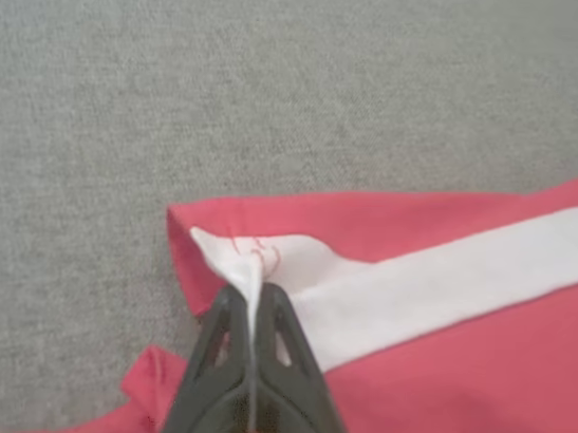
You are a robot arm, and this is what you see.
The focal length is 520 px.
### How far from pixel (69, 380) is pixel (191, 145)? Measure in inches. Round it.
3 inches

### How far would I have to move to get from pixel (120, 407) to pixel (436, 11) in a straight line? Measure in inches. Round it.
9 inches

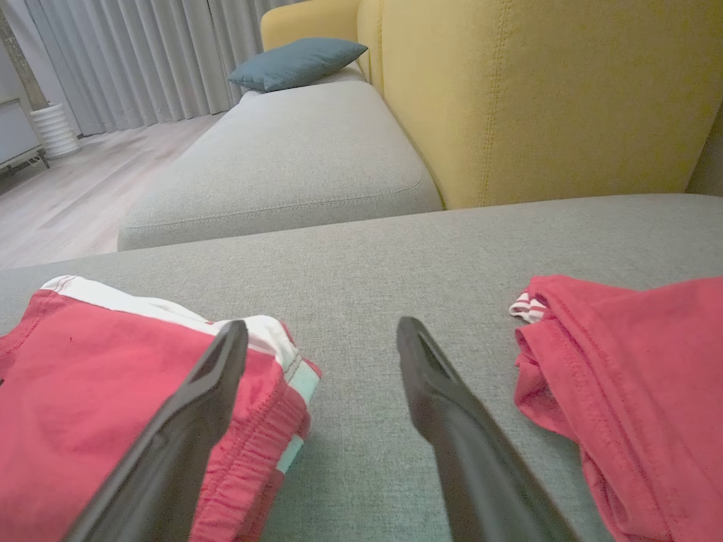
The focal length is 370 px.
### How far from pixel (423, 31) is pixel (260, 123)? Measure in inches. Round it.
17 inches

### How far would I have to move to get from pixel (372, 267) to pixel (306, 53) in a straight line? Measure in inches. Round it.
61 inches

